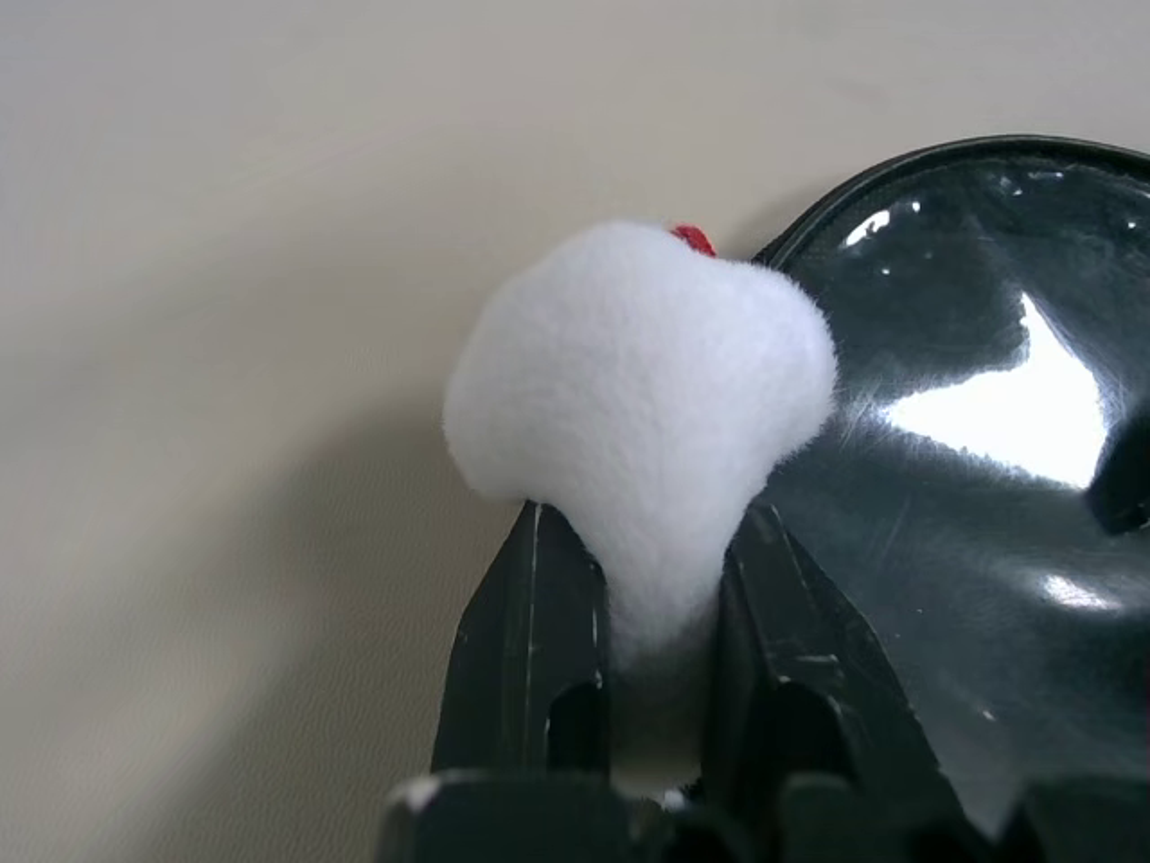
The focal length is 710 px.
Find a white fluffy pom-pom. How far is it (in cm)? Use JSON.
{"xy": [633, 403], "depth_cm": 6.9}
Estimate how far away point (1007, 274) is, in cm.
13.1
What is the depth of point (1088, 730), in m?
0.10
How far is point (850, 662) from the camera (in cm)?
6.2
